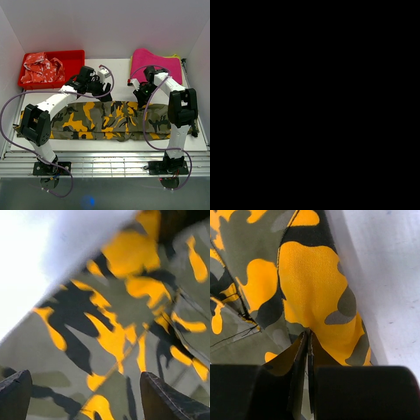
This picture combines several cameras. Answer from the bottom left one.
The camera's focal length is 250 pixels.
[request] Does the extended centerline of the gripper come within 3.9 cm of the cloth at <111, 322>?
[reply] no
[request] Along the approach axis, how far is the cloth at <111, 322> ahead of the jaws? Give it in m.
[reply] approx. 0.125 m
